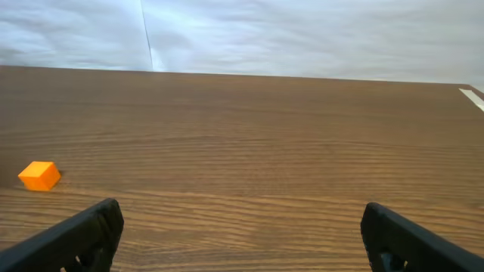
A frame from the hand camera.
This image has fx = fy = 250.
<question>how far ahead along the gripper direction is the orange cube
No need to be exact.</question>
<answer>6 inches</answer>
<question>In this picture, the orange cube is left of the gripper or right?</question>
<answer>Left</answer>
